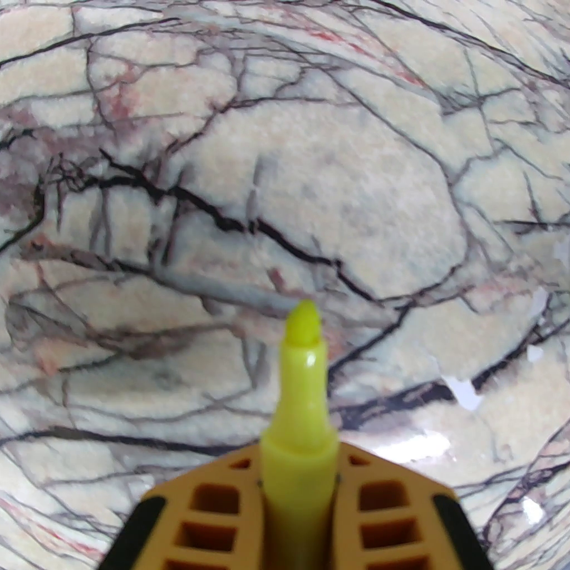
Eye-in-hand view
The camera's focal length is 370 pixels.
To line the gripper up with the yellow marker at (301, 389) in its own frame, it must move 0.04 metres up.
